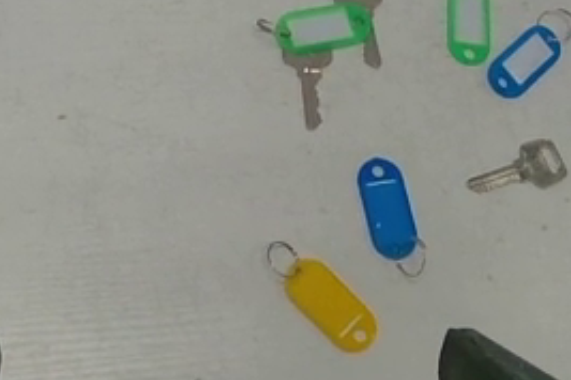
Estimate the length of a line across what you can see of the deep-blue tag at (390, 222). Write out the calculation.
Actual size ≈ 5.0 cm
Edge pixels: (374, 158), (399, 259)
Size in the image = √((399 − 374)² + (259 − 158)²) = 104 px
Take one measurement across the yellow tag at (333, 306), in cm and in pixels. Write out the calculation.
Actual size ≈ 4.9 cm
Edge pixels: (293, 267), (372, 345)
Size in the image = √((372 − 293)² + (345 − 267)²) = 111 px
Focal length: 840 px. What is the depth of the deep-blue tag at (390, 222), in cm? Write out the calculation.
Depth = focal length × actual size / size in the image = 840 × 5.0 / 104 = 40.4 cm
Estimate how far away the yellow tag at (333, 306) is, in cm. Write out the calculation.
Depth = focal length × actual size / size in the image = 840 × 4.9 / 111 = 37.1 cm
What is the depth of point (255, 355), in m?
0.362
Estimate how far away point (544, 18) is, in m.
0.435
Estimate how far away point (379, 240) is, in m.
0.384
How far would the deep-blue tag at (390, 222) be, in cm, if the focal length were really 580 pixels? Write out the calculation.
Depth = focal length × actual size / size in the image = 580 × 5.0 / 104 = 27.9 cm
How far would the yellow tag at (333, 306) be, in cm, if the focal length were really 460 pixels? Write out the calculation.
Depth = focal length × actual size / size in the image = 460 × 4.9 / 111 = 20.3 cm
